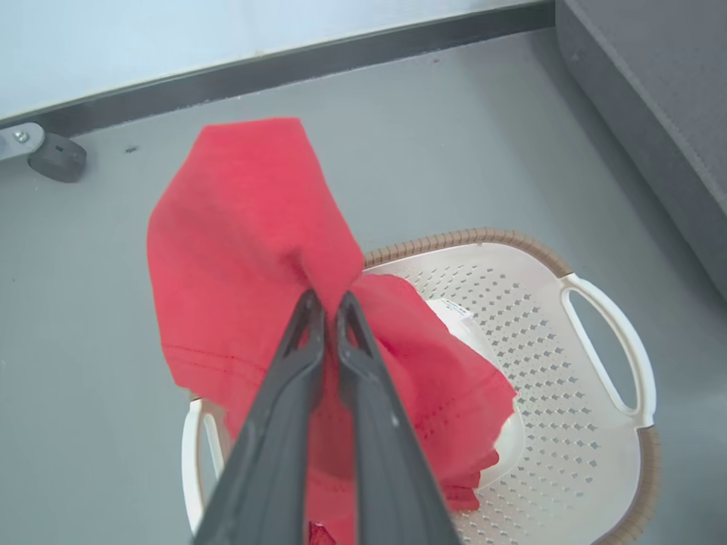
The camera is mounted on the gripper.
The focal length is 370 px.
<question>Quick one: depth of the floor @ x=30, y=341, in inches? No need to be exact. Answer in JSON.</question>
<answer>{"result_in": 15}</answer>
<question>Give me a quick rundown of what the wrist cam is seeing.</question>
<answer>The gripper is holding a piece of red fabric over a white perforated basket with a tan wrapped rim. The basket sits on a grey floor, with a white surface at the top and a dark grey block-like shape at the upper right.</answer>
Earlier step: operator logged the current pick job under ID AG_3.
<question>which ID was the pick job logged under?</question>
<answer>The pick job was logged under AG_3.</answer>
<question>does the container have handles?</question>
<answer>Yes, it has white loop handles on its sides.</answer>
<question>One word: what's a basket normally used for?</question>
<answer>Storage</answer>
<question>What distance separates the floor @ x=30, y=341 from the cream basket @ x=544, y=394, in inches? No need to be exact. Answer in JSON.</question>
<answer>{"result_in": 22}</answer>
